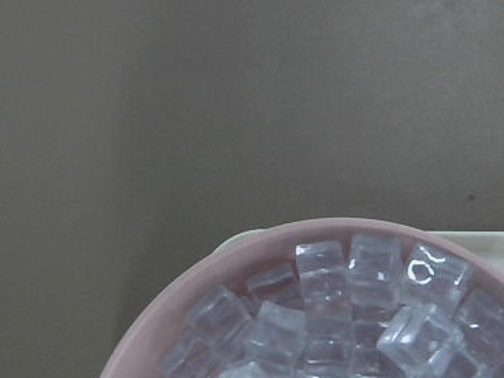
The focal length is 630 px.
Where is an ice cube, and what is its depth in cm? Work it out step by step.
Pixel: (436, 274)
Endpoints: (406, 270), (466, 290)
Size in pixels = sqrt((466 - 406)**2 + (290 - 270)**2) = 63 px
Real size ~ 2.4 cm
Distance from the camera = focal length * real size / size in pixels = 630 * 2.4 / 63 = 24.0 cm
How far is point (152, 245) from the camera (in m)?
0.363
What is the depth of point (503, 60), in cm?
38.3
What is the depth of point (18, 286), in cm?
36.1
